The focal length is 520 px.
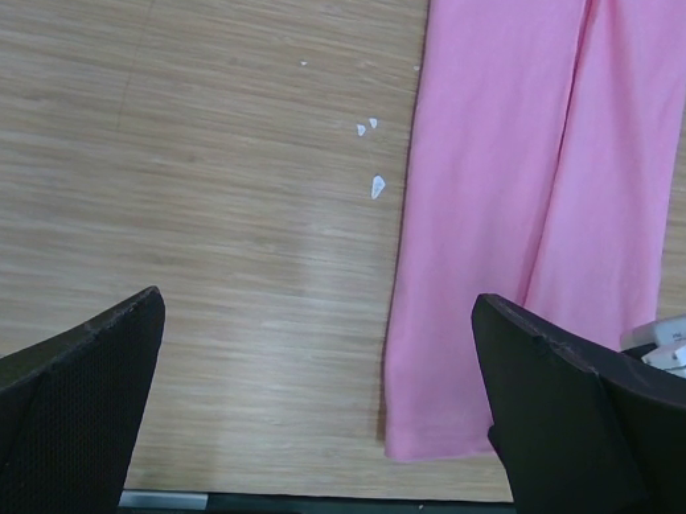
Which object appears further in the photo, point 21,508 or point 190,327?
point 190,327

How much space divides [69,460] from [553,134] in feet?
1.27

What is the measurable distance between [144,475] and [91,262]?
14.4cm

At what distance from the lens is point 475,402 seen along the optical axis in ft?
1.29

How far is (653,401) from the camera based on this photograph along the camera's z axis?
7.3 centimetres

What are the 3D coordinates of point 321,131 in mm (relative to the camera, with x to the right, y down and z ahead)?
(-15, -86, 355)

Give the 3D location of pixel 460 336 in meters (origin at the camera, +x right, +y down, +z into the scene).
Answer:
(0.087, 0.058, 0.387)

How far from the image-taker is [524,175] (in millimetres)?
390

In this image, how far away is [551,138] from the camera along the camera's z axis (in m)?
0.39

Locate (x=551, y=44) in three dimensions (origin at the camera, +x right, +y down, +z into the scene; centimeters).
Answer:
(15.8, -16.1, 38.8)

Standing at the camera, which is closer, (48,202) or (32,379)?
(32,379)

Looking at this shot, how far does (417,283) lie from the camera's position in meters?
0.38

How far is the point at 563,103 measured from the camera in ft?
1.29

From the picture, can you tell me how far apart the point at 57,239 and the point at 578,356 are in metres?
0.32

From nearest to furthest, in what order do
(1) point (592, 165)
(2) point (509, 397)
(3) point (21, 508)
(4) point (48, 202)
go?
(3) point (21, 508), (2) point (509, 397), (4) point (48, 202), (1) point (592, 165)

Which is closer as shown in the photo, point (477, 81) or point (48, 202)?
point (48, 202)

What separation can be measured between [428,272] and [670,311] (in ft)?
0.71

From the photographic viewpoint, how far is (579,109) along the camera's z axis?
0.40 meters

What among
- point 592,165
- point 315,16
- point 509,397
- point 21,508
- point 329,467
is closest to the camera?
point 21,508

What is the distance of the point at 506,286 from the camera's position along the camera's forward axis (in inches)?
15.47

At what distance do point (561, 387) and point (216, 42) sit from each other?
315mm

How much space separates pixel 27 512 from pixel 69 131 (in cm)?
29.3

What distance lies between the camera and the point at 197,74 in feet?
1.10
